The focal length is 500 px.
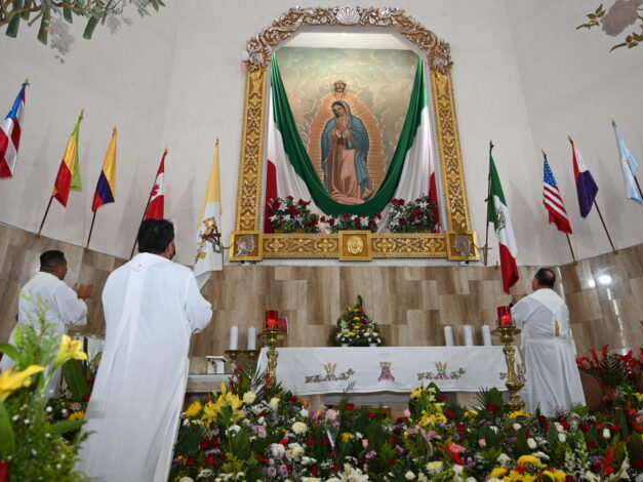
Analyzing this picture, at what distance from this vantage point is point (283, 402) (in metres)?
3.63

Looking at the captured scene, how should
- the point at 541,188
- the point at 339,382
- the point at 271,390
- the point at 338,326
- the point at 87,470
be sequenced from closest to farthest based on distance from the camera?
the point at 87,470
the point at 271,390
the point at 339,382
the point at 338,326
the point at 541,188

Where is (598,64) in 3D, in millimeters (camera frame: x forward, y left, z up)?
(7951, -4507, 2879)

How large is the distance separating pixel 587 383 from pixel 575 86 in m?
5.10

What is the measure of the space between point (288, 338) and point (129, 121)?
4311 millimetres

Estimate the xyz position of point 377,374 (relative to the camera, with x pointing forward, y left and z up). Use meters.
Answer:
(5.60, -0.64, -1.51)

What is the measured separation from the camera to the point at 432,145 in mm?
8644

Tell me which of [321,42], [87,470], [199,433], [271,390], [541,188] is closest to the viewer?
[87,470]

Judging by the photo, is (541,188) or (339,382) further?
(541,188)

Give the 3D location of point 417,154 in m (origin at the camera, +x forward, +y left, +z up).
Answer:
(8.83, -1.73, 1.55)

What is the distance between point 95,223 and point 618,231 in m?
7.50

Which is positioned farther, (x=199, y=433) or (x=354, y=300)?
(x=354, y=300)

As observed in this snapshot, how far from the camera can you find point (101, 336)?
21.5 ft

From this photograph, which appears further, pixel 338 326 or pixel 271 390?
pixel 338 326

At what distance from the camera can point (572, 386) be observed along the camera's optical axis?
4.88 metres

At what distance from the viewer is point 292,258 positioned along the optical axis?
298 inches

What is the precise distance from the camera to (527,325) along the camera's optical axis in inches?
206

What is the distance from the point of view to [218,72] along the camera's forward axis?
9017 millimetres

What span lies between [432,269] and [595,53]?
178 inches

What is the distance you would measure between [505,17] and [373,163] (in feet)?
13.2

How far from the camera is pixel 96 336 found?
639cm

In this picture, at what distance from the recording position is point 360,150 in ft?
29.7

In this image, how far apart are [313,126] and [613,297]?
570 centimetres
